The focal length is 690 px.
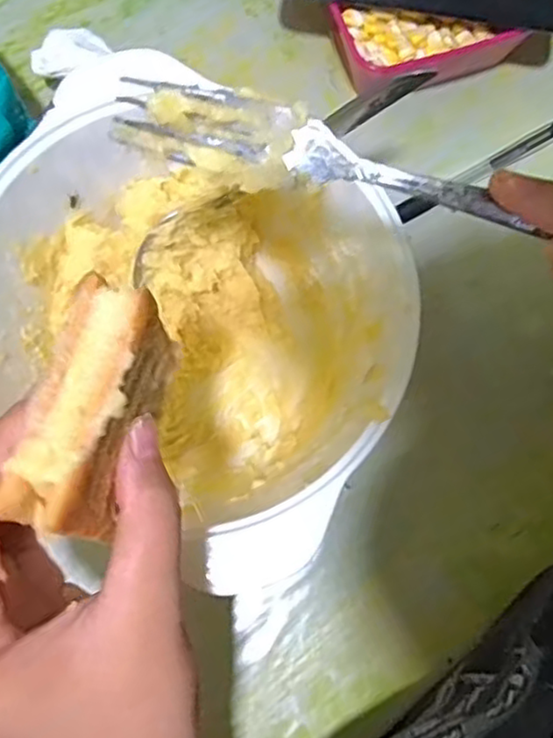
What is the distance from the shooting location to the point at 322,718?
341 mm

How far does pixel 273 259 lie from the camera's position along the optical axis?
374 mm

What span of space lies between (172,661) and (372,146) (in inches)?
11.80

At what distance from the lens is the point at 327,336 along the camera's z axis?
0.36 meters

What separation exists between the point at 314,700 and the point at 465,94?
337 millimetres

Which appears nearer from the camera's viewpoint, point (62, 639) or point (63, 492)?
point (63, 492)

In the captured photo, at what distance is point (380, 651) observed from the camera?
0.35 m

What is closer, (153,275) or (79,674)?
(79,674)

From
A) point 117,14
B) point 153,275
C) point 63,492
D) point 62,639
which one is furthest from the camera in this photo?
point 117,14

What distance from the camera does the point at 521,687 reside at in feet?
0.88

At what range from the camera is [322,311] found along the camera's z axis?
0.36 metres

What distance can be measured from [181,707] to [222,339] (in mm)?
204

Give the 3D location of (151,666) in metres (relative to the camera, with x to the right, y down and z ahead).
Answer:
(-0.033, 0.077, 0.181)

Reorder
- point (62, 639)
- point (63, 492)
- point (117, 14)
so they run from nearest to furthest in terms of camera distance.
point (63, 492)
point (62, 639)
point (117, 14)

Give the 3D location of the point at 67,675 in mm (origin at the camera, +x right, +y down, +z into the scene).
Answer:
(-53, 77, 176)

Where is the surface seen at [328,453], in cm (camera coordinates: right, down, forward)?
(2.1, 3.5, 29.1)

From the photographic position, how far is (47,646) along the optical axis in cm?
17.8

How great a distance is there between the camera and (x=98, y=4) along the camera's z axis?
405 mm

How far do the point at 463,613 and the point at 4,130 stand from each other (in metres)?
0.33

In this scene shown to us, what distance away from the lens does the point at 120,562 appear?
0.604 feet

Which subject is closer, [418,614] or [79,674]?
[79,674]

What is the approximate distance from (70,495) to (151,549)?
0.115ft

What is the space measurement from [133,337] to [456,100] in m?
0.30
